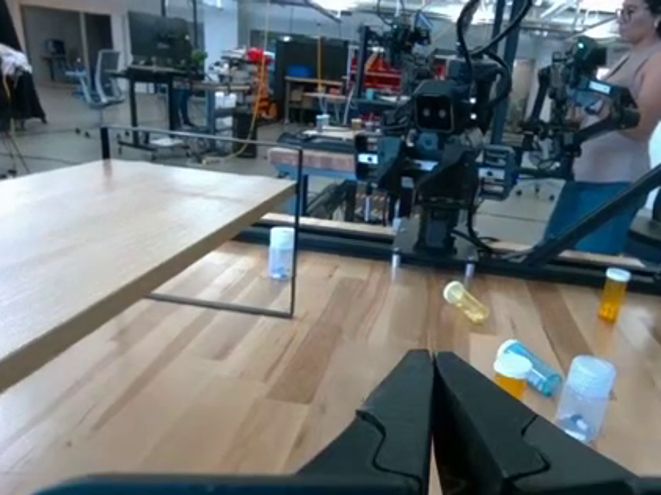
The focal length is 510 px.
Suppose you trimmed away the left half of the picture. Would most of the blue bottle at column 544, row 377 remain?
yes

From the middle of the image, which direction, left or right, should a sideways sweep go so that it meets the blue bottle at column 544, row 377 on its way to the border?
right

